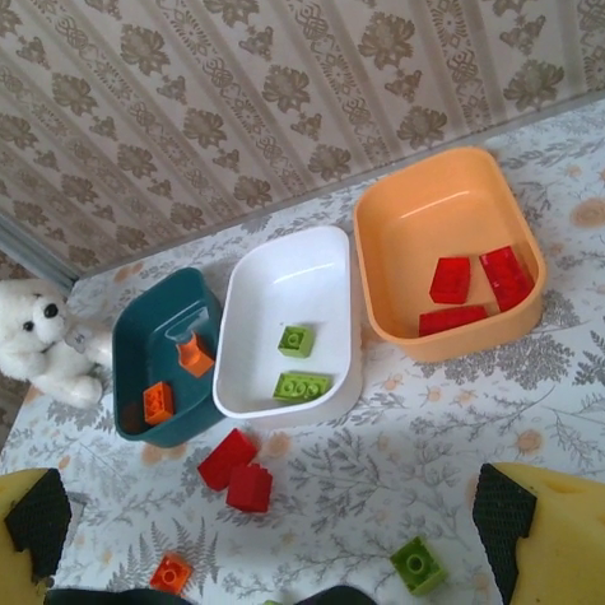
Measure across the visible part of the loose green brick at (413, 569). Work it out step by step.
Physical span ≈ 3.1 cm
Edge pixels: (403, 578), (433, 555)
Apparent span = √((433 − 403)² + (578 − 555)²) = 38 px
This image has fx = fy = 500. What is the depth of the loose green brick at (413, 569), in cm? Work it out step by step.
Depth = focal length × physical span ÷ apparent span = 500 × 3.1 ÷ 38 = 40.8 cm
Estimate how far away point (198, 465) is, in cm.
55.9
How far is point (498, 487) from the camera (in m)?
0.09
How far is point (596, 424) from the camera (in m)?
0.40
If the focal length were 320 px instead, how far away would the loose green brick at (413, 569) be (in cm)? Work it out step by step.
Depth = focal length × physical span ÷ apparent span = 320 × 3.1 ÷ 38 = 26.1 cm
